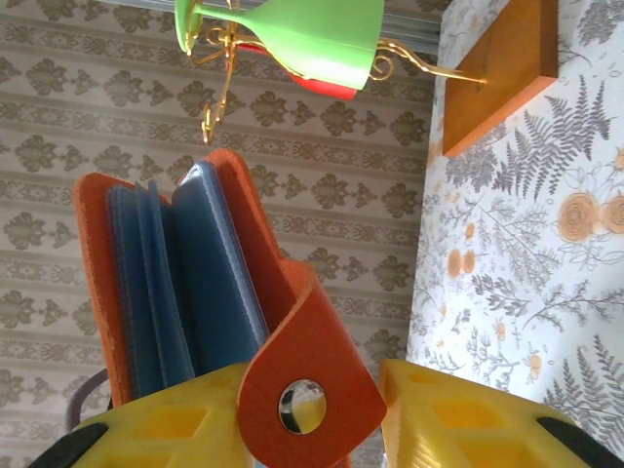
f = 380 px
Is the green goblet at pixel (x=292, y=34) left or right of the gripper, and by how much (mm)? Answer in a sentence.
Answer:
The horizontal offset in the image from the tool tip to the green goblet at pixel (x=292, y=34) is 18 millimetres left.
In the end effector frame, what up/down move lines me up with the green goblet at pixel (x=292, y=34) (mm)? Answer in a sentence.
Answer:
Viewed through the wrist-mounted camera, the green goblet at pixel (x=292, y=34) is displaced vertically from the gripper's boresight by 89 millimetres up.
Compute the depth of the green goblet at pixel (x=292, y=34) in camera coordinates. (Unit: mm) Answer in a sentence.
Answer:
Relative to the camera, the green goblet at pixel (x=292, y=34) sits at a depth of 323 millimetres.
